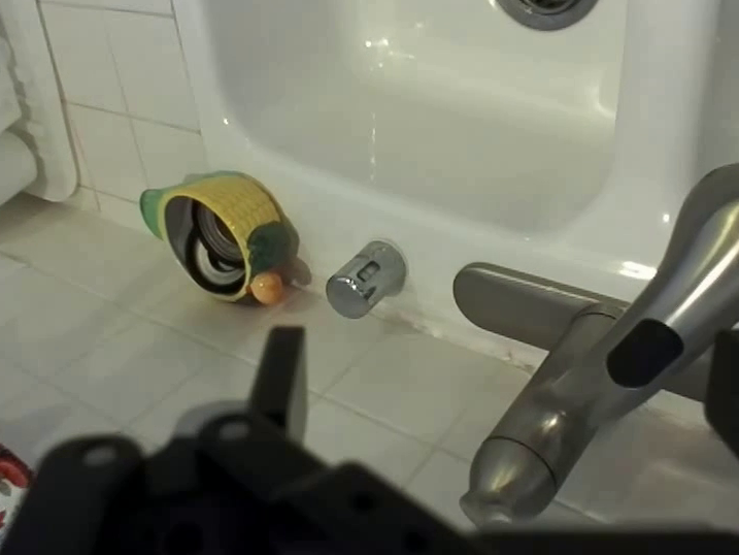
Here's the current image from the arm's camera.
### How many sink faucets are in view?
One

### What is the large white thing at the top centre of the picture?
A sink basin

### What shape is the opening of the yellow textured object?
Round

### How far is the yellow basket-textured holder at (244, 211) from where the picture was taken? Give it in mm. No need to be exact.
about 676 mm

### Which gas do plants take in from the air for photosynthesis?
Carbon dioxide

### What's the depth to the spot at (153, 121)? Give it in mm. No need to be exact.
about 758 mm

